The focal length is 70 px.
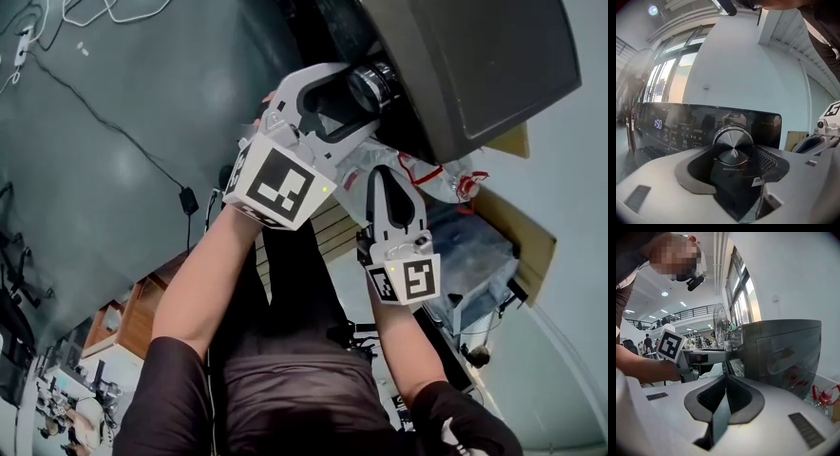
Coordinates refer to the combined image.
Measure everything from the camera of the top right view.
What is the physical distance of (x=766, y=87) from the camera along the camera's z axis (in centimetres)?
86.9

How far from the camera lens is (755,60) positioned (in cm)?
90.4

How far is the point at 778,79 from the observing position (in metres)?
0.865

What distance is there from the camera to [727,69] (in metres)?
0.922

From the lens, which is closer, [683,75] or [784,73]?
[784,73]

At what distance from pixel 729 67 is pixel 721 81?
0.289 meters

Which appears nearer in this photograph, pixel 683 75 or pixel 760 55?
pixel 760 55

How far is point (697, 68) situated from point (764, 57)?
120.0cm

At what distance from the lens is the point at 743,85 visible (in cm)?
89.1

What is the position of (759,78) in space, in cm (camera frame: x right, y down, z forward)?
(48.1, -52.7, 88.3)

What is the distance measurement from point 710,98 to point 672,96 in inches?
47.26

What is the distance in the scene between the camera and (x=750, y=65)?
904 millimetres

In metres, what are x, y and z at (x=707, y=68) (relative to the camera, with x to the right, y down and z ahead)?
(-0.338, -0.716, 0.945)

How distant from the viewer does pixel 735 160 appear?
71mm

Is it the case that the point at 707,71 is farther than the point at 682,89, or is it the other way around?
the point at 682,89

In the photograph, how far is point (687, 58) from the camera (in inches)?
55.61

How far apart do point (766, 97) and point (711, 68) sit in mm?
965

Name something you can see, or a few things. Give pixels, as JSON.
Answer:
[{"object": "glossy black control panel", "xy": [679, 126]}, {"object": "lit blue display", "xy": [657, 124]}]
